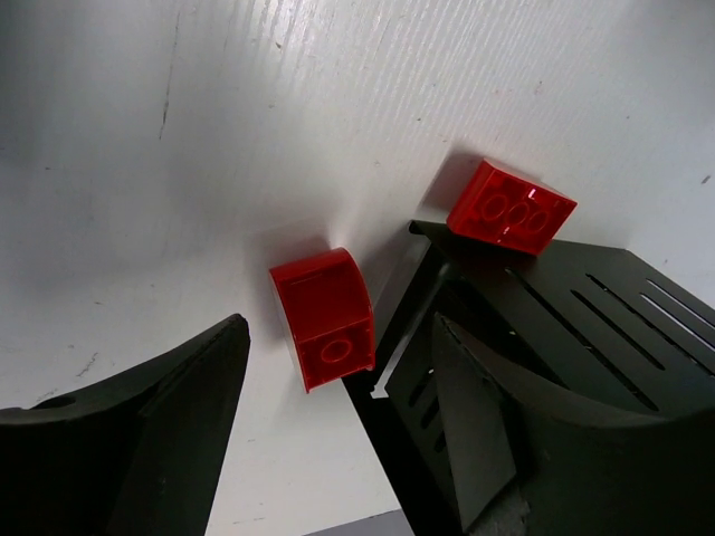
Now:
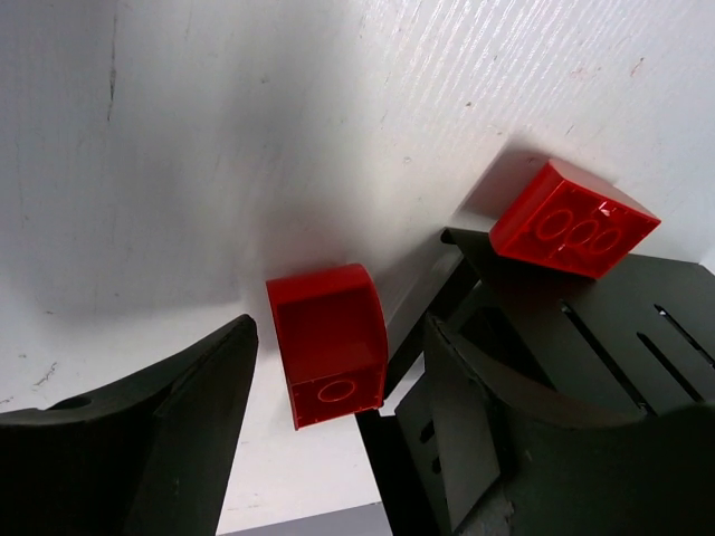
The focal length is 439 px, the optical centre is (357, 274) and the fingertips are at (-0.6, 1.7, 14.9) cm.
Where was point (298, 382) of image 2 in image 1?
[304, 340]
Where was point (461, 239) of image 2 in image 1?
[426, 228]
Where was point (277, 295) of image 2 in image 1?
[279, 275]
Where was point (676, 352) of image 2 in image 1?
[619, 317]
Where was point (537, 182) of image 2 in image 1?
[477, 175]
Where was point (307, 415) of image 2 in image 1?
[315, 376]
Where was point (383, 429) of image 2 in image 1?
[380, 411]
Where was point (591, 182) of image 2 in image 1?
[518, 174]
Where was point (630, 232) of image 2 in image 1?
[555, 214]
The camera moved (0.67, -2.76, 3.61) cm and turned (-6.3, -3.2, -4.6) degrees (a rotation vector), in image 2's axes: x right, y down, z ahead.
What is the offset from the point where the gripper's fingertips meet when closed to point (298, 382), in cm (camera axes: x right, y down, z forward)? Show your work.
Same point in image 1: (304, 340)
Lens distortion: small
Corrected for the turn = (304, 340) rotated by (6.3, 3.2, 4.6) degrees = (326, 288)
Shift in y = 288 - 382 = -94 px
Pixels from centre = 288 - 274 = 14 px
Depth = (focal length * move down - pixels from centre * move ahead) / shift = (439 * (-2.76) - 14 * 3.61) / (-94) = (-1211.64 - 50.54) / (-94) = -1262.18 / (-94) = 13.4 cm
Right of the camera = (x - centre x) * depth / focal length = (298 - 357) * 13.4 / 439 = -1.8 cm
Down from the camera = (y - centre y) * depth / focal length = (382 - 274) * 13.4 / 439 = 3.3 cm
Offset = (right, down, depth) - fingertips = (-1.8, 3.3, 13.4) - (-0.6, 1.7, 14.9) = (-1.2, 1.6, -1.5) cm
Would closing now pinch that exact spot? yes
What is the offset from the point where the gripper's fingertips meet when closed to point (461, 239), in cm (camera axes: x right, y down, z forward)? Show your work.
Same point in image 1: (426, 228)
Lens distortion: small
Corrected for the turn = (426, 228) rotated by (6.3, 3.2, 4.6) degrees = (458, 185)
Shift in y = 185 - 239 = -54 px
Pixels from centre = 185 - 274 = -89 px
Depth = (focal length * move down - pixels from centre * move ahead) / shift = (439 * (-2.76) - (-89) * 3.61) / (-54) = (-1211.64 - (-321.29)) / (-54) = -890.35 / (-54) = 16.5 cm
Right of the camera = (x - centre x) * depth / focal length = (461 - 357) * 16.5 / 439 = 3.9 cm
Down from the camera = (y - centre y) * depth / focal length = (239 - 274) * 16.5 / 439 = -1.3 cm
Offset = (right, down, depth) - fingertips = (3.9, -1.3, 16.5) - (-0.6, 1.7, 14.9) = (4.5, -3.0, 1.6) cm
Would closing now pinch that exact spot? no
